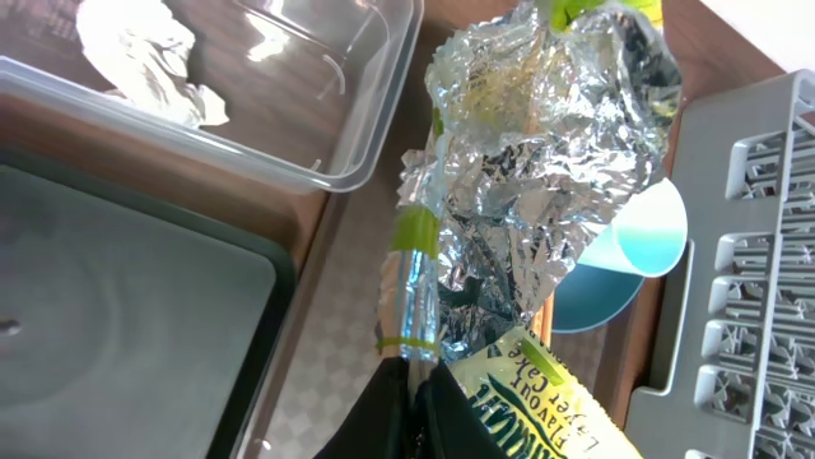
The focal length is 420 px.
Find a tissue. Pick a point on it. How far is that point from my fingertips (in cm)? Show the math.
Where the fingertips would meet: pixel (406, 376), depth: about 9.5 cm
Tissue: pixel (145, 51), depth: about 22.7 cm
Forward = object depth - fingertip depth = 22.7 - 9.5 = 13.2 cm
Right of the fingertips: about -14.6 cm
Down from the fingertips: about -13.2 cm
Straight-line distance = sqrt(forward^2 + right^2 + down^2) = sqrt(13.2^2 + (-14.6)^2 + (-13.2)^2) = 23.7 cm
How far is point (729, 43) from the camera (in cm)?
49.6
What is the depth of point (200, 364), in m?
0.261
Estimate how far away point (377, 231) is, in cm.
31.1
